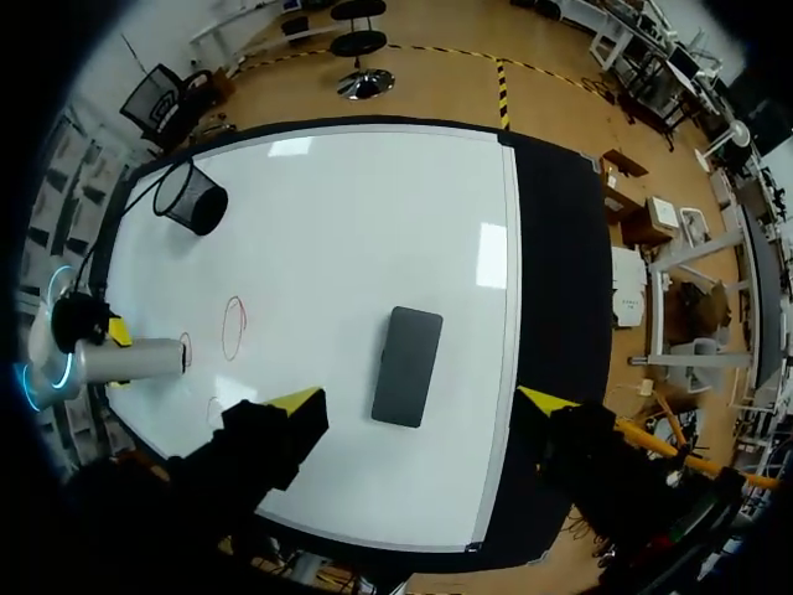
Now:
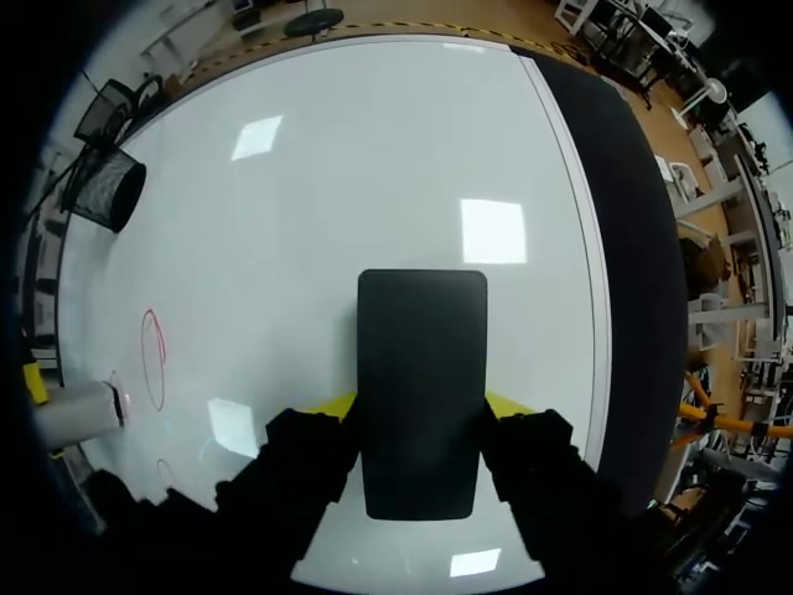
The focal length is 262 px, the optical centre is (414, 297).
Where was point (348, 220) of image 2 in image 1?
[371, 269]
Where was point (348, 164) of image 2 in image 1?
[374, 236]
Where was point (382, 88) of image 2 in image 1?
[399, 180]
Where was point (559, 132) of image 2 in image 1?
[511, 215]
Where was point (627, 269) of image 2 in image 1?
[540, 312]
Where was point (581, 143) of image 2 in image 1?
[527, 223]
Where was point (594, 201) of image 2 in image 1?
[522, 266]
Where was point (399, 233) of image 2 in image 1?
[396, 280]
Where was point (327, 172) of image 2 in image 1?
[362, 239]
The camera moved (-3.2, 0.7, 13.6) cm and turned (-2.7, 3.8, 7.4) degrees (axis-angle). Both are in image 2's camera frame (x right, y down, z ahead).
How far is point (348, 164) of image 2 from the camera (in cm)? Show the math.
In image 1: (374, 236)
Lens distortion: too large to triangulate
Depth ~ 14.2 cm
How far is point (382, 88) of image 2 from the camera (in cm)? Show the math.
In image 1: (399, 180)
Lens distortion: too large to triangulate
Depth ~ 15.0 cm
